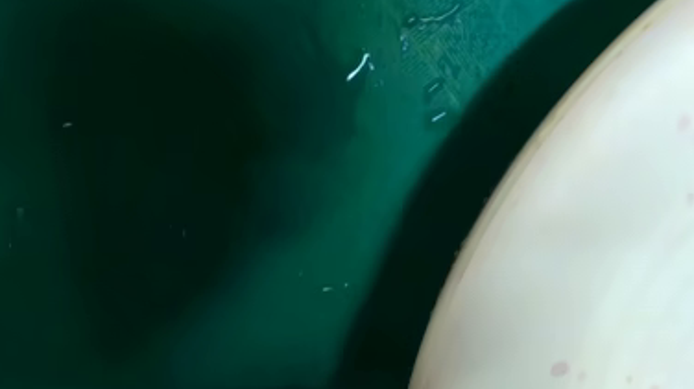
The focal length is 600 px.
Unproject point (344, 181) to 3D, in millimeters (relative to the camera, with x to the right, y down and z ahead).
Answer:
(0, -2, 96)

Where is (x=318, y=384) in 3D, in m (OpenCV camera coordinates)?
(-0.005, 0.033, 0.103)

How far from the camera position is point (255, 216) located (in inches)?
3.79

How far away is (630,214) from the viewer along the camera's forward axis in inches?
3.89

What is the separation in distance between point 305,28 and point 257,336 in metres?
0.050

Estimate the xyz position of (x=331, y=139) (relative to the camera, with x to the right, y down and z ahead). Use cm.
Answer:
(-0.2, -0.8, 9.5)

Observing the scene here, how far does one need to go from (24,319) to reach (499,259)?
7.6cm

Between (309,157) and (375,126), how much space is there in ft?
0.038

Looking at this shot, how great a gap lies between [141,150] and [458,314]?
2.23 inches

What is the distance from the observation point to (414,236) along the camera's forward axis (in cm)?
9.9

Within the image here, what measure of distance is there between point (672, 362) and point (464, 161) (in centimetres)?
5.6

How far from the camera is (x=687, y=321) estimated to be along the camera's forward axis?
104 mm

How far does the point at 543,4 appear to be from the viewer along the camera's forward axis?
0.094 m

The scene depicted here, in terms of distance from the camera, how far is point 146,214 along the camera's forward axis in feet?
0.311

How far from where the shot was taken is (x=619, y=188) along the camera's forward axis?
0.321 feet

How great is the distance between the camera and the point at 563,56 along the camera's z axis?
95mm

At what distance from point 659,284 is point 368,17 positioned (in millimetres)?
69

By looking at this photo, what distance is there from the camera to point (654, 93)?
3.75 inches
